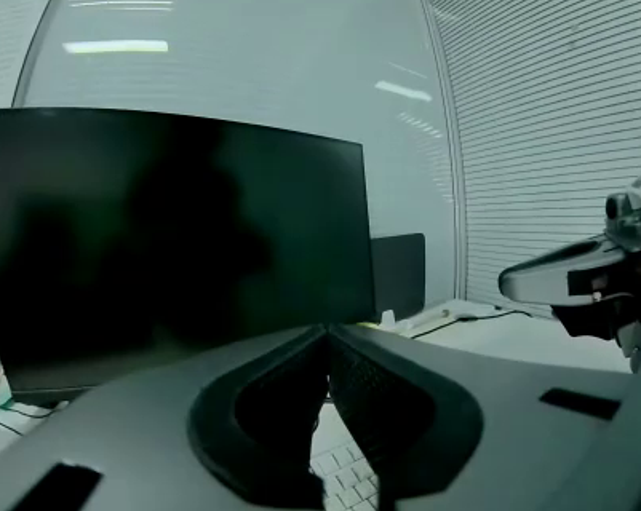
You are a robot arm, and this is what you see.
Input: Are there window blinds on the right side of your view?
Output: Yes, there are.
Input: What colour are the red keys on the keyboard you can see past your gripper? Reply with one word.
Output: White
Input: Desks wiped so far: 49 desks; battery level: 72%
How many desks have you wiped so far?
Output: 49 desks
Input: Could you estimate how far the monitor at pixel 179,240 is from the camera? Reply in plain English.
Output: The picture puts the monitor at pixel 179,240 at a depth of 0.267 m.
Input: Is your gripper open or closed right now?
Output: It looks closed, or nearly so.
